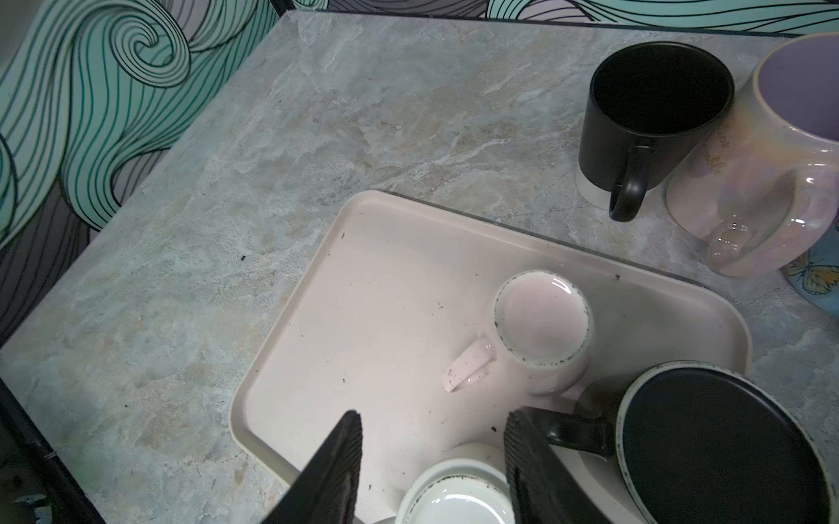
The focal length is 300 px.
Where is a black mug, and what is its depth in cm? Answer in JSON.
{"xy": [662, 86], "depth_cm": 24.0}
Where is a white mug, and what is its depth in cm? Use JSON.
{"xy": [534, 339], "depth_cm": 16.1}
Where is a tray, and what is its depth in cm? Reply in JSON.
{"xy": [377, 321], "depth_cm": 29.4}
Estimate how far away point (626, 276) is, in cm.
25.6
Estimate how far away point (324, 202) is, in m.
0.38
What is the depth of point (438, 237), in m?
0.32
